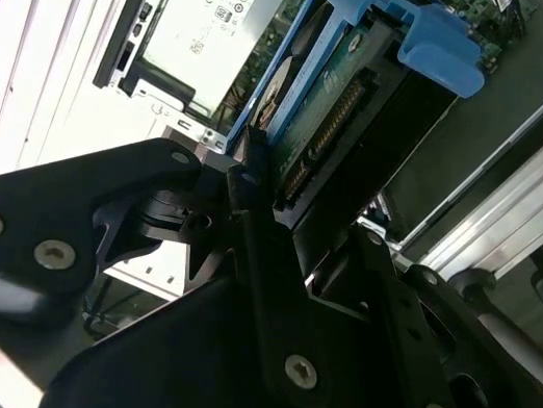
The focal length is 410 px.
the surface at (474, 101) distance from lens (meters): 0.466
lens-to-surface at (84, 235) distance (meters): 0.074
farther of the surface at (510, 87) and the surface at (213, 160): surface at (510, 87)
